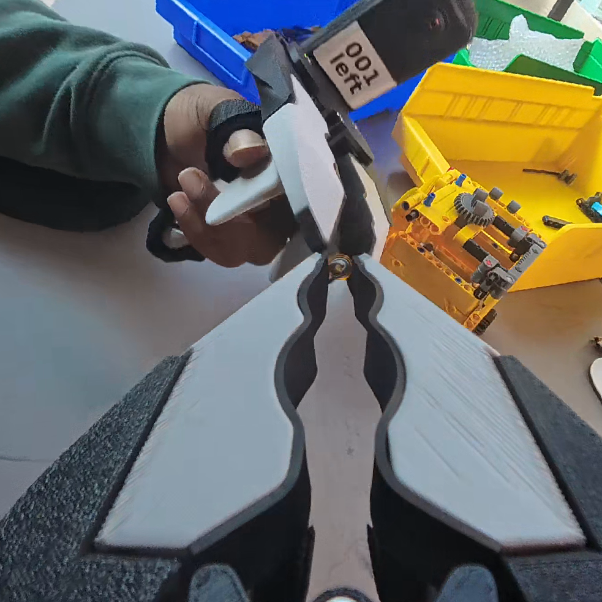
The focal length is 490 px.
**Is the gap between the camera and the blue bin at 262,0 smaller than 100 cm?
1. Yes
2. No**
1.

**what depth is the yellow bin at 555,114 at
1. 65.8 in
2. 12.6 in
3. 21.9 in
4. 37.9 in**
3.

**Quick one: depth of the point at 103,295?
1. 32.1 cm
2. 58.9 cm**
1.

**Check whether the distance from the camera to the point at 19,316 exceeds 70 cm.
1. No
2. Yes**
1.

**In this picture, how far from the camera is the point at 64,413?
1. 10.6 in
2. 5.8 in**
1.

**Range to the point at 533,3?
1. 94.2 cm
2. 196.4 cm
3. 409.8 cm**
3.

